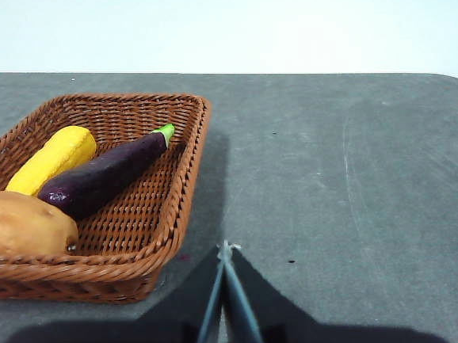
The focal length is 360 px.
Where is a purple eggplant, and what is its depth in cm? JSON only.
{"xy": [80, 190], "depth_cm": 29.4}
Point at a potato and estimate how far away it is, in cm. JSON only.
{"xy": [11, 223], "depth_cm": 23.2}
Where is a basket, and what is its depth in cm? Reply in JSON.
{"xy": [135, 234], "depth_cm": 30.6}
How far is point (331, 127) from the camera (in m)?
0.503
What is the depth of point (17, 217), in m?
0.236
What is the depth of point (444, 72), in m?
0.700
